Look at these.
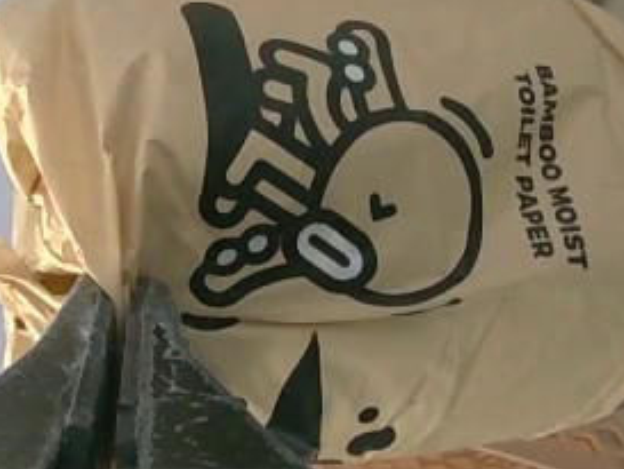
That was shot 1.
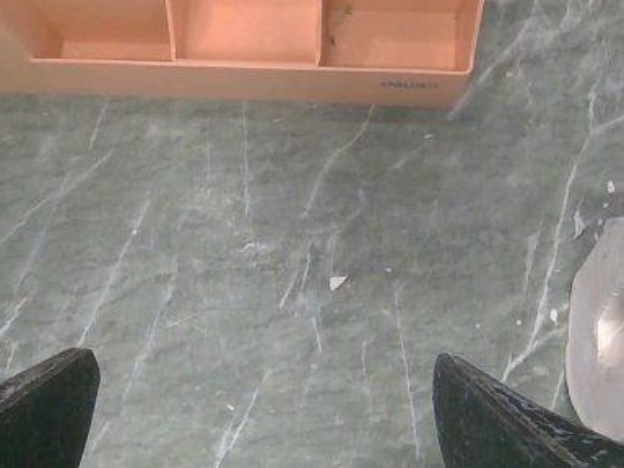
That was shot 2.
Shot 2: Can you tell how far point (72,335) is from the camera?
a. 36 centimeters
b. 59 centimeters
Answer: a. 36 centimeters
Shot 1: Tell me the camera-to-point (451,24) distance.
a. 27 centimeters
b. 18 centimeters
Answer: b. 18 centimeters
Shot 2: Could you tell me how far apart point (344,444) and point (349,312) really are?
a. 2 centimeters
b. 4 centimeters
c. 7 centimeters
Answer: c. 7 centimeters
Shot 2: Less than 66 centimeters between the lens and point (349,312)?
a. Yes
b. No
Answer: a. Yes
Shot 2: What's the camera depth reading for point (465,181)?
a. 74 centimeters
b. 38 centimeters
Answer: b. 38 centimeters
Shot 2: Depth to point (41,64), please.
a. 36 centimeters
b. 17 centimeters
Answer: a. 36 centimeters
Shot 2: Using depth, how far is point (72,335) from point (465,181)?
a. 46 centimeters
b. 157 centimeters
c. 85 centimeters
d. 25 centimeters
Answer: d. 25 centimeters
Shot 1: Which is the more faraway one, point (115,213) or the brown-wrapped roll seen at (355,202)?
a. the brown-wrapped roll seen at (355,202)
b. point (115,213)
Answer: a. the brown-wrapped roll seen at (355,202)
